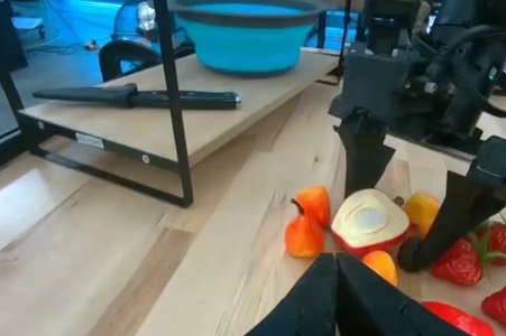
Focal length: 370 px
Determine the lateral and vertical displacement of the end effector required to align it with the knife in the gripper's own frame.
Left: 20.5 centimeters, up: 3.5 centimeters.

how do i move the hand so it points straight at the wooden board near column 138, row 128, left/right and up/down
Left: 17.1 centimeters, up: 0.7 centimeters.

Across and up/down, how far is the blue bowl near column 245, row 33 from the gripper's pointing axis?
Left: 8.4 centimeters, up: 10.1 centimeters.

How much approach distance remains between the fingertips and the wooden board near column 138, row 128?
25.2 centimeters.

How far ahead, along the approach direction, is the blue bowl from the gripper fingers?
37.1 centimeters.

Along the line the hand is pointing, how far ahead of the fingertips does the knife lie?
29.5 centimeters.

